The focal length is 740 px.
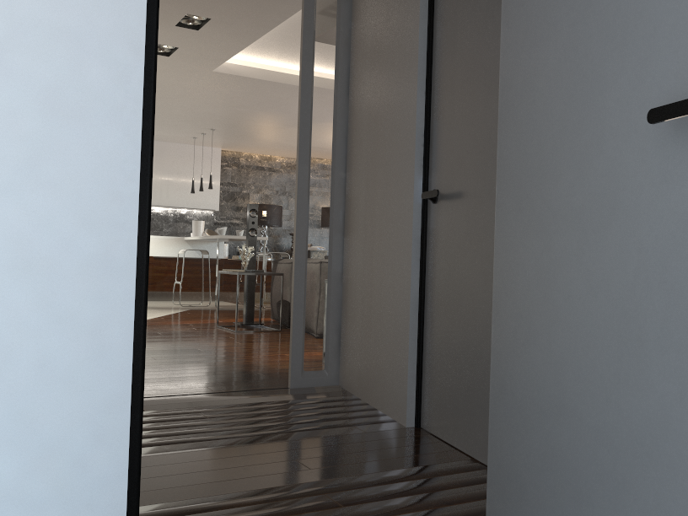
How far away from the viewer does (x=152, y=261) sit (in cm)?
1177

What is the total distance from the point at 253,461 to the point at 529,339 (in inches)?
46.8

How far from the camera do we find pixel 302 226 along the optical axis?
406 cm

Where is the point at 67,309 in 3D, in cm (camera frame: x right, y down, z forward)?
(-51, 10, 148)

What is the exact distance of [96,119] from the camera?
4.93 feet

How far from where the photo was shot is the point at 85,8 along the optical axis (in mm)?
1493

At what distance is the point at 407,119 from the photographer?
322 centimetres

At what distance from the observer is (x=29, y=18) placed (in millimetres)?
1452

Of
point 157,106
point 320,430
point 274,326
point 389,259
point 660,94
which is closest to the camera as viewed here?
point 660,94

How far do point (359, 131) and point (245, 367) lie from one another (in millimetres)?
1768

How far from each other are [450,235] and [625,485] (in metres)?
1.55

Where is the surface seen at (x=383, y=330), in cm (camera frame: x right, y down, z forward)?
(18, 34, 344)

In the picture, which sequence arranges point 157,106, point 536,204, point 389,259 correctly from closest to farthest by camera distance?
point 536,204 → point 389,259 → point 157,106

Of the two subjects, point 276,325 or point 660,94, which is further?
point 276,325

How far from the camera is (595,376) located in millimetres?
1515

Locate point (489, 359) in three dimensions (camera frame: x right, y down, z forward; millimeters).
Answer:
(497, 349, 2503)

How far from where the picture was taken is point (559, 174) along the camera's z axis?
5.50 ft

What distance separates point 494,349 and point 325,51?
2.62 meters

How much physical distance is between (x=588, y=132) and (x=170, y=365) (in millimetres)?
3783

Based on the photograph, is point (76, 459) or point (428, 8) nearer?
point (76, 459)

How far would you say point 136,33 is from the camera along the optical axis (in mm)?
1532

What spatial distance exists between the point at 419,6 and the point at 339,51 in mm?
1086
